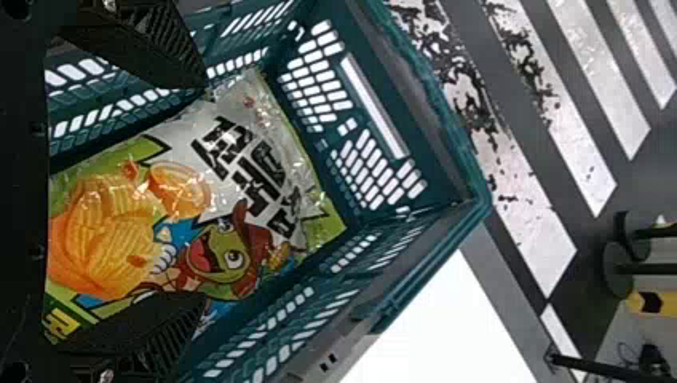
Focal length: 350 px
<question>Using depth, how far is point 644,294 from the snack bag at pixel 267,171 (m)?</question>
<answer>2.533</answer>
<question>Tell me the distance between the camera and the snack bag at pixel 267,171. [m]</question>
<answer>0.280</answer>
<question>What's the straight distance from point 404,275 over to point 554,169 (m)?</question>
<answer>2.105</answer>
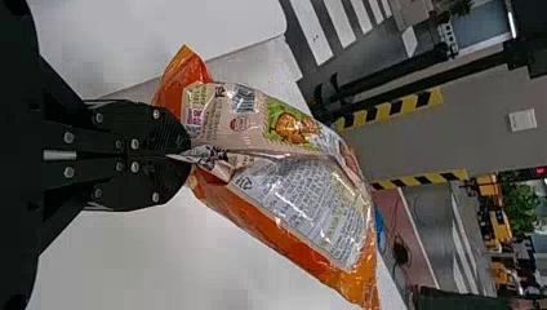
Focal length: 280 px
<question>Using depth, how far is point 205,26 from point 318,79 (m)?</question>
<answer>2.021</answer>
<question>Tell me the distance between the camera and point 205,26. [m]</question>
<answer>0.371</answer>
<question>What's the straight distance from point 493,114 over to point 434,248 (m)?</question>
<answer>2.949</answer>
